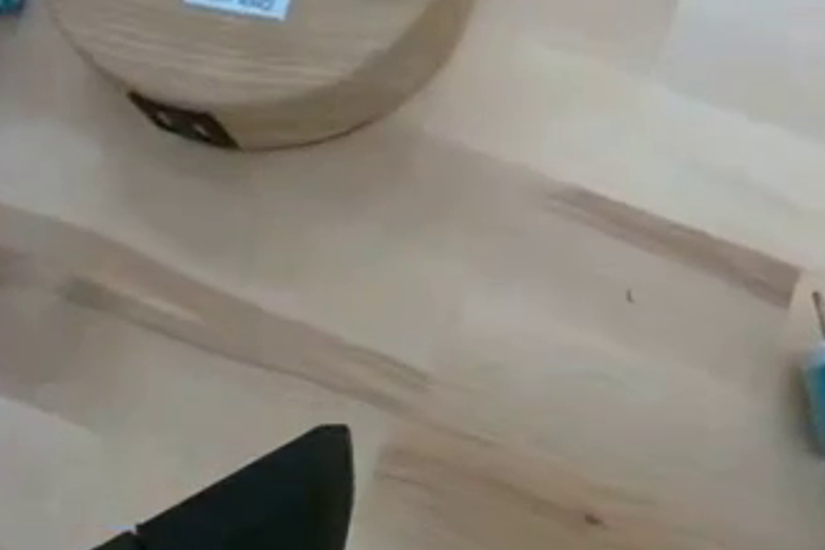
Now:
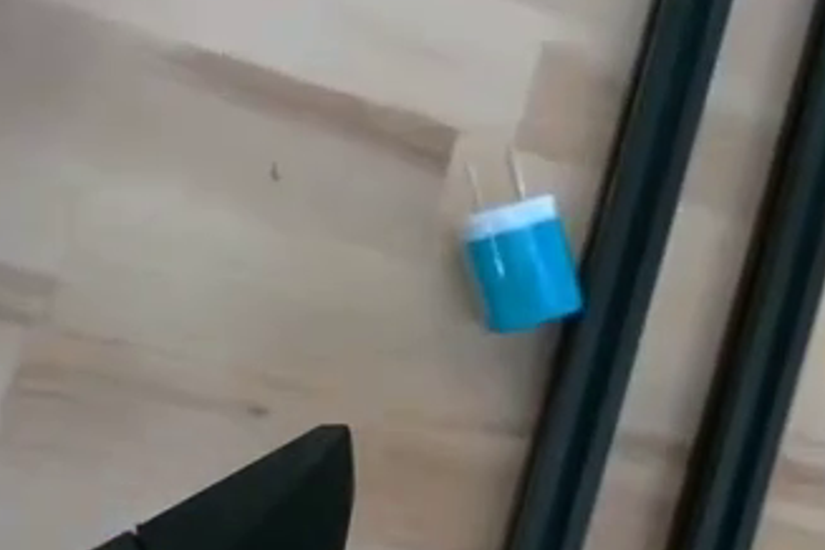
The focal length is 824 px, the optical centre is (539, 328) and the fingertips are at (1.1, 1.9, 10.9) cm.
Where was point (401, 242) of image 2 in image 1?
[740, 369]
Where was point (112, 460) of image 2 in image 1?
out of view
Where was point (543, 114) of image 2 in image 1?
out of view
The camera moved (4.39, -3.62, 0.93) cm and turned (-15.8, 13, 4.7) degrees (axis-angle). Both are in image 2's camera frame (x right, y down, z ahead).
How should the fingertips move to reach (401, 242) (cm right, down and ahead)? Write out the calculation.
Match in image 1: (740, 369)
Lens distortion: small
Corrected for the turn = (740, 369) rotated by (15.8, -13, -4.7) degrees = (544, 131)
Disparity in x = 544 - 401 = 143 px
Pixels from centre = 544 - 539 = 5 px
Depth = (focal length × move right - pixels from centre × move ahead) / disparity = (824 × 4.39 - 5 × 0.93) / 143 = (3617.36 - 4.65) / 143 = 3612.71 / 143 = 25.3 cm
Right of the camera = (x - centre x) × depth / focal length = (401 - 539) × 25.3 / 824 = -4.2 cm
Down from the camera = (y - centre y) × depth / focal length = (242 - 328) × 25.3 / 824 = -2.6 cm
From the fingertips = (right, down, depth) - fingertips = (-4.2, -2.6, 25.3) - (1.1, 1.9, 10.9) = (-5.3, -4.5, 14.4) cm
Would closing now pinch that exact spot? no
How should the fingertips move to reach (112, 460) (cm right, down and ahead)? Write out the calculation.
Match in image 1: out of view, so can't triangulate
Depth by eye ≈ 23.9 cm
Right of the camera = (x - centre x) × depth / focal length = (112 - 539) × 23.9 / 824 = -12.4 cm
Down from the camera = (y - centre y) × depth / focal length = (460 - 328) × 23.9 / 824 = 3.8 cm
From the fingertips = (right, down, depth) - fingertips = (-12.4, 3.8, 23.9) - (1.1, 1.9, 10.9) = (-13.5, 1.9, 13.0) cm
Would closing now pinch that exact spot? no
